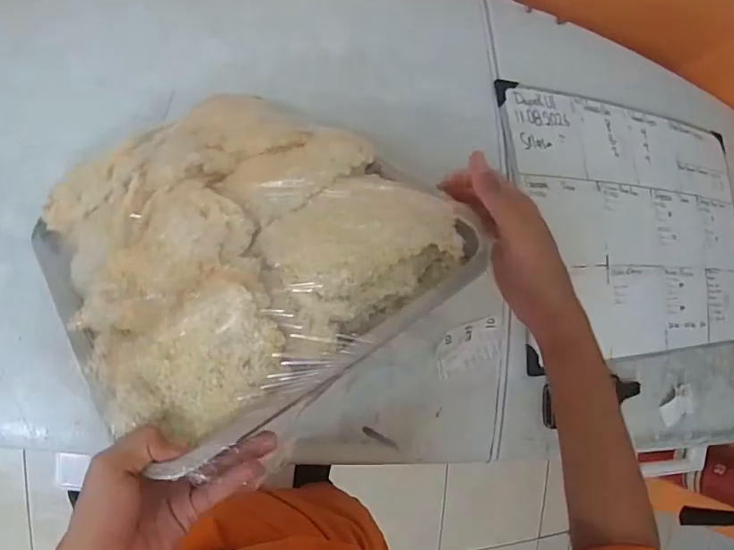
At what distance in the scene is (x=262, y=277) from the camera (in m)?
0.359

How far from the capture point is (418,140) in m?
0.691

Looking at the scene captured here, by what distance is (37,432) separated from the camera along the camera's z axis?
50.3 cm

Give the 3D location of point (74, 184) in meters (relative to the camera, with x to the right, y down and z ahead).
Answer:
(-0.273, -0.094, 0.469)

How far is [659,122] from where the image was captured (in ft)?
2.829

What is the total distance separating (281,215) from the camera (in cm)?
38.9

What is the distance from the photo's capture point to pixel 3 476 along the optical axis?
43.43 inches

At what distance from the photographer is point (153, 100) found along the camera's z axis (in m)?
0.589

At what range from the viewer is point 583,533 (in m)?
0.390

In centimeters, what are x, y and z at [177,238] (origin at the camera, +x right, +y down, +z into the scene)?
(-13.6, -2.7, 38.0)

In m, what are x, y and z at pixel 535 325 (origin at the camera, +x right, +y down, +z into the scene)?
(0.127, 0.033, 0.397)

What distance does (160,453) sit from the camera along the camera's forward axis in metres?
0.283
